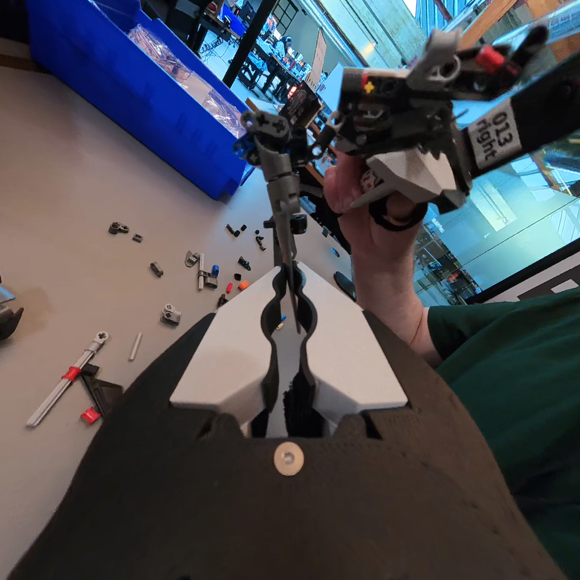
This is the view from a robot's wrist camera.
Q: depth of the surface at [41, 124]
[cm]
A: I'd say 25.5 cm.
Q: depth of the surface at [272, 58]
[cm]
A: I'd say 446.6 cm.
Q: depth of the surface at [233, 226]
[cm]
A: I'd say 39.4 cm.
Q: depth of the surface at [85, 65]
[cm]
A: I'd say 29.8 cm.
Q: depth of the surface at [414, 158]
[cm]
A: I'd say 12.5 cm.
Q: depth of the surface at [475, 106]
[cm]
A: I'd say 384.7 cm.
